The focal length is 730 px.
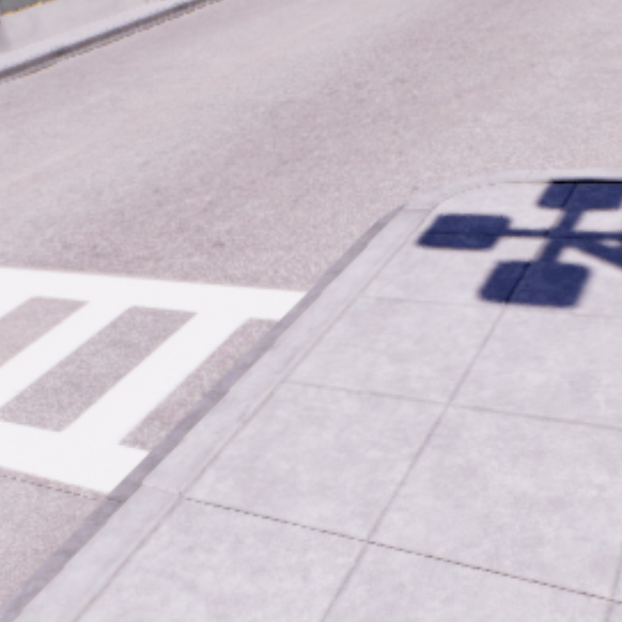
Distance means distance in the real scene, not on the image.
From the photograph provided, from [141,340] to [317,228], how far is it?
2.53 meters

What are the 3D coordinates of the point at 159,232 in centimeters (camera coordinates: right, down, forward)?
(-179, -85, 923)

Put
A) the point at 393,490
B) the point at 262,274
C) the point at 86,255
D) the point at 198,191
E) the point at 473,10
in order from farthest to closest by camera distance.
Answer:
the point at 473,10
the point at 198,191
the point at 86,255
the point at 262,274
the point at 393,490

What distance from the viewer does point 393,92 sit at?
12918mm

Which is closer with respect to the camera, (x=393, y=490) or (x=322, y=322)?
(x=393, y=490)

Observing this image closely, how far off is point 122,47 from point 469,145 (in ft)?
53.3

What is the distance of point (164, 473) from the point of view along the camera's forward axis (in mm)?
4574

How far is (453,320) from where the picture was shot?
557 centimetres

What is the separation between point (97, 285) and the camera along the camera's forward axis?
8179mm

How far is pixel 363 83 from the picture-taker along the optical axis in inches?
546

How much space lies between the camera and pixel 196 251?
8490 millimetres

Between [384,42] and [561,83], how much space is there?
6.08m

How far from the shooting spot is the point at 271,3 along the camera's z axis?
25.6 m

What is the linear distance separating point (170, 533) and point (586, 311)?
331 centimetres

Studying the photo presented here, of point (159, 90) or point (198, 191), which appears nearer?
point (198, 191)

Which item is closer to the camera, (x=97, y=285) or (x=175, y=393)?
(x=175, y=393)

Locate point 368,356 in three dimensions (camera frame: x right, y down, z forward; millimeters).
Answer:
(431, 367, 5354)

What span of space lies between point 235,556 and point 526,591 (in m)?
1.56

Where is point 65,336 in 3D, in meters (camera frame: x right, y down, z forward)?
(-2.33, 0.30, 7.25)

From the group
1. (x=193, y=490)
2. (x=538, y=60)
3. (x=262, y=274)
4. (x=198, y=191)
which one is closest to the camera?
(x=193, y=490)

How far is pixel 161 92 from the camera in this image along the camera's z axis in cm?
1647

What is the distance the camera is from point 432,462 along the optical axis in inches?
165

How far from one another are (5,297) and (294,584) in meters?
5.96
